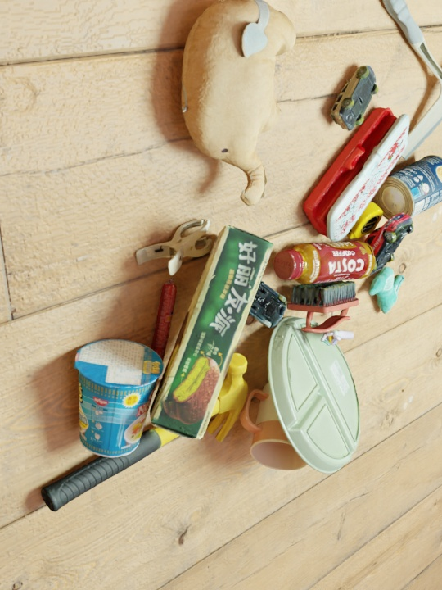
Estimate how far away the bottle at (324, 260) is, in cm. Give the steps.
Endpoints: (273, 266), (375, 259)
Physical size: about 14.5 cm
Size in the image = sqrt((375 - 273)^2 + (266 - 259)^2) = 102 px
Focal length: about 750 px
Depth = focal length * physical size / size in the image = 750 * 14.5 / 102 = 106.6 cm
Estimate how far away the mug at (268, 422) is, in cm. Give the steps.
Endpoints: (252, 390), (289, 470)
Physical size: about 12.6 cm
Size in the image = sqrt((289 - 252)^2 + (470 - 390)^2) = 88 px
Depth = focal length * physical size / size in the image = 750 * 12.6 / 88 = 107.4 cm
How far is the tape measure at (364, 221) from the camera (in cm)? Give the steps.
Endpoints: (375, 202), (349, 239)
Physical size: about 6.7 cm
Size in the image = sqrt((375 - 349)^2 + (239 - 202)^2) = 45 px
Depth = focal length * physical size / size in the image = 750 * 6.7 / 45 = 111.7 cm
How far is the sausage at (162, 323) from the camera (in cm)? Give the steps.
Endpoints: (171, 279), (157, 354)
Physical size: about 9.4 cm
Size in the image = sqrt((171 - 157)^2 + (354 - 279)^2) = 76 px
Depth = focal length * physical size / size in the image = 750 * 9.4 / 76 = 92.8 cm
